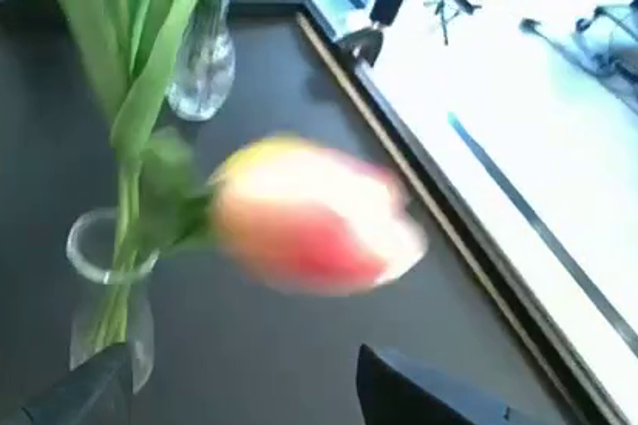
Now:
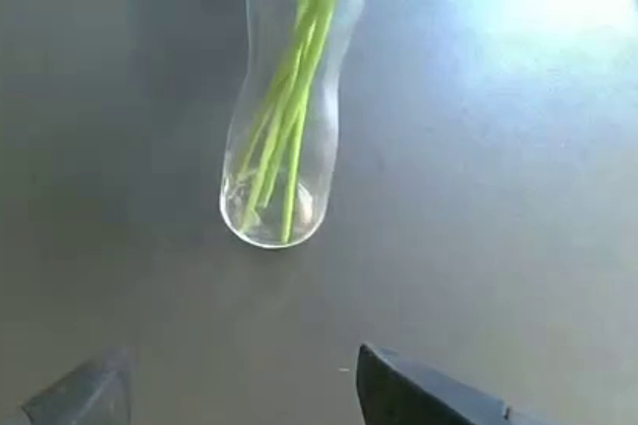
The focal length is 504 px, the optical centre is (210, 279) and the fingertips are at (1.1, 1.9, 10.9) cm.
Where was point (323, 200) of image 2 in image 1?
[151, 358]
